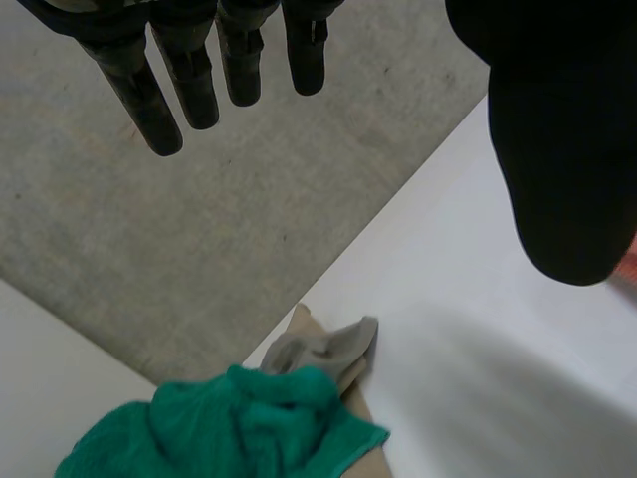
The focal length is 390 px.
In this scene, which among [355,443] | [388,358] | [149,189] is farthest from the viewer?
[149,189]

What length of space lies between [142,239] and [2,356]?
25.0 centimetres

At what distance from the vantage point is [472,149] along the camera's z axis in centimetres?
58.6

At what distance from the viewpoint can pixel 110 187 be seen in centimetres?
64.6

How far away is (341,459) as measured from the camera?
0.30 m

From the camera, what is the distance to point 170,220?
0.67 meters

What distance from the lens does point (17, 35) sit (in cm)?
58.6

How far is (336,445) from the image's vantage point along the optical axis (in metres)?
0.32

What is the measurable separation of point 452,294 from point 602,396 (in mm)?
168

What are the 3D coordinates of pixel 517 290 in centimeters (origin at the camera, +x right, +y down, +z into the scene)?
(15.9, 3.9, 31.3)

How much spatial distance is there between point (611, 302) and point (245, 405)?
0.28 m

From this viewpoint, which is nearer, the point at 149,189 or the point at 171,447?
the point at 171,447

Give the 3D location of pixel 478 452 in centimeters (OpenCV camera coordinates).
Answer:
(10.0, 13.2, 24.3)

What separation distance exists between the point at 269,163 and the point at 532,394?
548 mm

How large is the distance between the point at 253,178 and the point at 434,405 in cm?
49.9

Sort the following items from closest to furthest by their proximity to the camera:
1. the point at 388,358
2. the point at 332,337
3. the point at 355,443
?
the point at 355,443 → the point at 388,358 → the point at 332,337

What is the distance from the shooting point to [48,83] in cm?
60.4

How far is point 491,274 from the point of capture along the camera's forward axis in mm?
351

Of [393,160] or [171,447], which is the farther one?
[393,160]

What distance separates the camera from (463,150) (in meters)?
0.61

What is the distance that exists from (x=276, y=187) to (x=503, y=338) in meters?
0.49

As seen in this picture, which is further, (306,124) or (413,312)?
(306,124)

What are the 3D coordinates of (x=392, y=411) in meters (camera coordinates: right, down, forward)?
(0.061, 0.142, 0.325)
